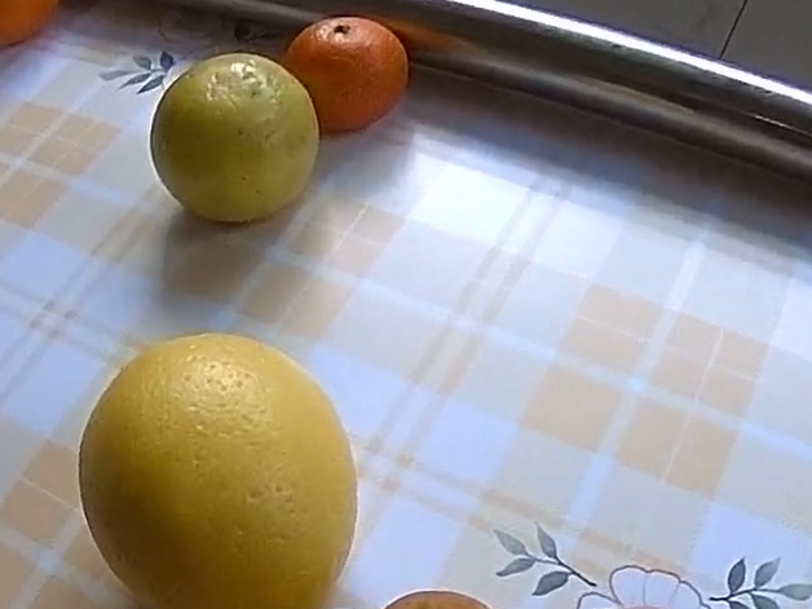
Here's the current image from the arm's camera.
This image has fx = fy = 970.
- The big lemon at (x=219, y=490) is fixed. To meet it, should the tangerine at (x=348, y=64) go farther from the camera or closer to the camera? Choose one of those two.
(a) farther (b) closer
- (b) closer
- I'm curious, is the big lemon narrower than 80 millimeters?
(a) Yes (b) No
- (a) Yes
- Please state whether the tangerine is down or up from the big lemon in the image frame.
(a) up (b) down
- (a) up
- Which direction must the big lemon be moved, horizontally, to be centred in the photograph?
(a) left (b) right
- (b) right
